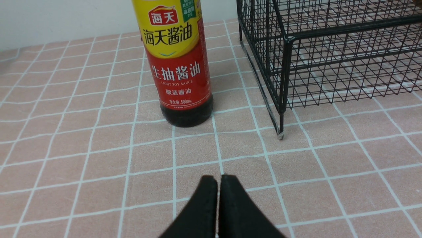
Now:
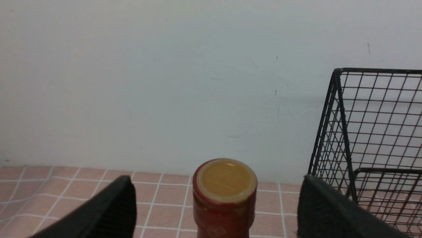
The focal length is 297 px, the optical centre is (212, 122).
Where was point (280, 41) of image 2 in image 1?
out of view
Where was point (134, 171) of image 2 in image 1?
[95, 36]
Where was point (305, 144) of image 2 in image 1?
out of view
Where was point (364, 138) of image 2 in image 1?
out of view
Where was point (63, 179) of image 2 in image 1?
[31, 53]
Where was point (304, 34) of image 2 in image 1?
out of view
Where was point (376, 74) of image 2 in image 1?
out of view
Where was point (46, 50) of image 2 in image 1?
out of view
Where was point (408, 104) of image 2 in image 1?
out of view
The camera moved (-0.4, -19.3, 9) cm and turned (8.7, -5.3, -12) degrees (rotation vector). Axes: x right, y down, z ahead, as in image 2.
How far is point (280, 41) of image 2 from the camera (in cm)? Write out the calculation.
In image 1: out of view, so can't triangulate
Estimated depth ≈ 36.0 cm
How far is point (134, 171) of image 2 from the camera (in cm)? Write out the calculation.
In image 1: (95, 36)
Lens distortion: small
Corrected for the turn = (95, 36) rotated by (-8.7, 5.3, 12) degrees = (143, 67)
Shift in y = 67 − 171 = -104 px
Pixels from centre = 67 − 122 = -55 px
Depth = (focal length × move down − pixels from centre × move ahead) / shift = (297 × (-19.3) − (-55) × 9) / (-104) = (-5732.1 − (-495)) / (-104) = -5237.1 / (-104) = 50.4 cm
